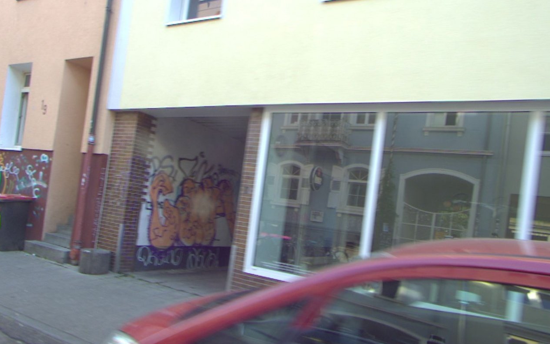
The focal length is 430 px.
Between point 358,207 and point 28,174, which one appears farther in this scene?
point 358,207

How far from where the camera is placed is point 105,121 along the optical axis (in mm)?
7735

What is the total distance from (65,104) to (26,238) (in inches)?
108

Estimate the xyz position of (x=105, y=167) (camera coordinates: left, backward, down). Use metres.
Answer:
(3.10, -7.74, -0.07)

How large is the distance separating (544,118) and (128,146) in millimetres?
6146

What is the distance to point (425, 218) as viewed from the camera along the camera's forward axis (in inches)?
411

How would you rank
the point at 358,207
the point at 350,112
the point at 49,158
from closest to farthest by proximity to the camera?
the point at 350,112, the point at 49,158, the point at 358,207

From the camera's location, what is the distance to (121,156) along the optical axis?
25.1 feet

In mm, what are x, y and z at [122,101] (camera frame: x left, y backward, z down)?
(2715, -7621, -1186)

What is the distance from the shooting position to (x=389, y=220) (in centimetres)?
1084

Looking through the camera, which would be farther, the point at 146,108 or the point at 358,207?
the point at 358,207

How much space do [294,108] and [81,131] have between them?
5.20 metres

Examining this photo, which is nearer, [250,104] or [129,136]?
[250,104]

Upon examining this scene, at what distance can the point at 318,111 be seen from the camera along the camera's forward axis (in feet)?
19.5

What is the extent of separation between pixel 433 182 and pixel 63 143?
830cm

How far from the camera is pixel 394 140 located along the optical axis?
8.79 meters

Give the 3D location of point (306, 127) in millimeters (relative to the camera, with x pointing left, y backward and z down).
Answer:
(-529, -7511, -719)

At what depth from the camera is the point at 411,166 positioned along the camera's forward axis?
10.8m

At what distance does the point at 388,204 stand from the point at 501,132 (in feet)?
13.3

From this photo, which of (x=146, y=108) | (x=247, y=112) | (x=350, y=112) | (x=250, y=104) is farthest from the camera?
(x=146, y=108)

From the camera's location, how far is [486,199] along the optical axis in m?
9.90

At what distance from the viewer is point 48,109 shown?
8.61 metres

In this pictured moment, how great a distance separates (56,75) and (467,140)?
26.4ft
